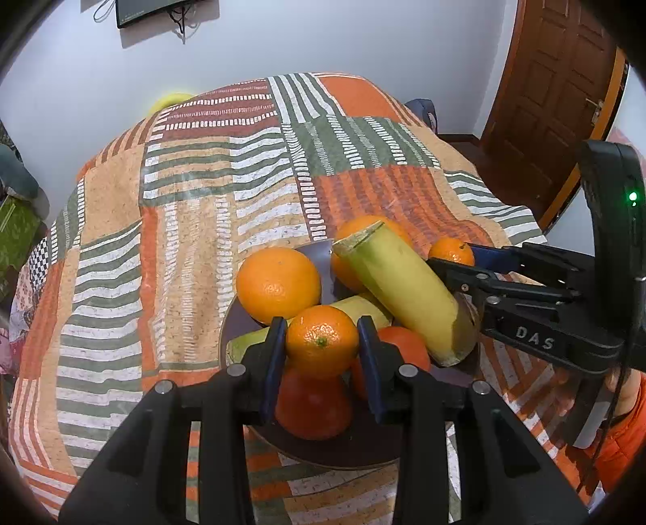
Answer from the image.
(1) What distance is the small mandarin near (322, 341) from the camera at?
Solution: The distance between the camera and the small mandarin near (322, 341) comes out to 10.1 cm.
(2) State how much farther from the camera the surface at (470, 97) is than the dark round plate near (323, 460).
Solution: Taking the dark round plate near (323, 460) as the reference, the surface at (470, 97) is farther away by 121.3 cm.
(3) Estimate, in the real 3D scene, the distance from the surface at (288, 120) to the surface at (121, 169).
Solution: The surface at (288, 120) and the surface at (121, 169) are 25.3 cm apart.
(4) How far is the dark round plate near (323, 460) to the small mandarin near (322, 341)?
Solution: The actual distance between the dark round plate near (323, 460) and the small mandarin near (322, 341) is close to 8.2 cm.
(5) What distance separates the surface at (288, 120) from the camera?
Solution: Measured from the camera, the surface at (288, 120) is 32.4 cm away.
(6) What distance separates the surface at (366, 134) from the camera?
Solution: From the lens, the surface at (366, 134) is about 32.0 cm away.
